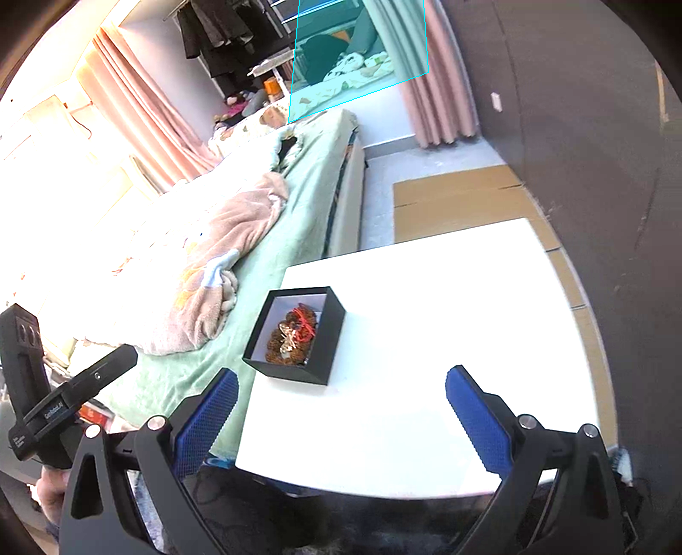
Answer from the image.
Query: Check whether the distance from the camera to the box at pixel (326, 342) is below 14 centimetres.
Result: no
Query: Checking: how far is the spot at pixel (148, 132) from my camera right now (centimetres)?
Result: 144.2
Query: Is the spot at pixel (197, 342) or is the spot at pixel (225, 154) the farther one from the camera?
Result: spot at pixel (225, 154)
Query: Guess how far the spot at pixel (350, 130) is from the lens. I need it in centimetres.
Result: 130.0
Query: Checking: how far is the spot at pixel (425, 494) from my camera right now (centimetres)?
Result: 19.1
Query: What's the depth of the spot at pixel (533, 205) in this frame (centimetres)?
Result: 87.0
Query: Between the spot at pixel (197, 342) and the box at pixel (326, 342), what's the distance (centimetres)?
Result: 30.3
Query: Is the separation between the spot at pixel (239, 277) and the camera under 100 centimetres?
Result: yes
